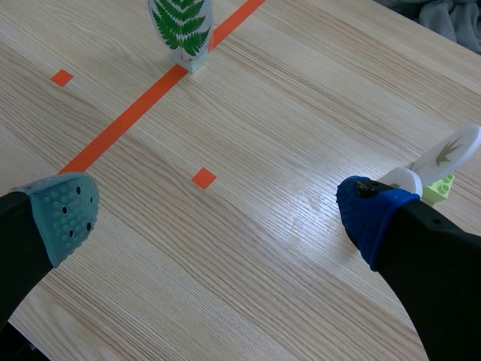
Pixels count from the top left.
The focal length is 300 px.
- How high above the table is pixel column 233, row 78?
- Pixel column 233, row 78 is 0.0 cm above the table.
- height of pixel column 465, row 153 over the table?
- Relative to the table, the height of pixel column 465, row 153 is 8.9 cm.
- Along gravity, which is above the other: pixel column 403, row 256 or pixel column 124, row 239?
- Of pixel column 403, row 256 and pixel column 124, row 239, pixel column 403, row 256 is higher.
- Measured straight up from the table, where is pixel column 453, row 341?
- Measured up from the table, pixel column 453, row 341 is at 23.2 cm.
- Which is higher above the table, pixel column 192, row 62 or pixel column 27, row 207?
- The one that's higher is pixel column 27, row 207.
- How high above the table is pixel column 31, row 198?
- Relative to the table, the height of pixel column 31, row 198 is 22.3 cm.
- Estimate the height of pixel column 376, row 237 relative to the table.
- Pixel column 376, row 237 is 21.5 cm above the table.
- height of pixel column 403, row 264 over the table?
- Measured up from the table, pixel column 403, row 264 is at 22.1 cm.
